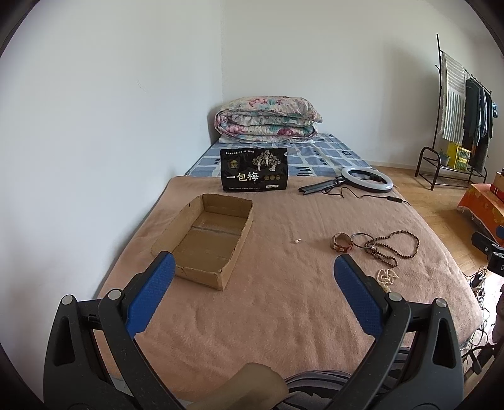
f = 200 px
Which of the two, the black snack bag at column 245, row 168 or the cardboard box at column 205, row 238, is further from the camera? black snack bag
Let's figure out how wide the black snack bag at column 245, row 168 is. (Unit: centimeters) 14.8
How long is the black snack bag at column 245, row 168, measured along its longest visible side (centimeters)? 23.1
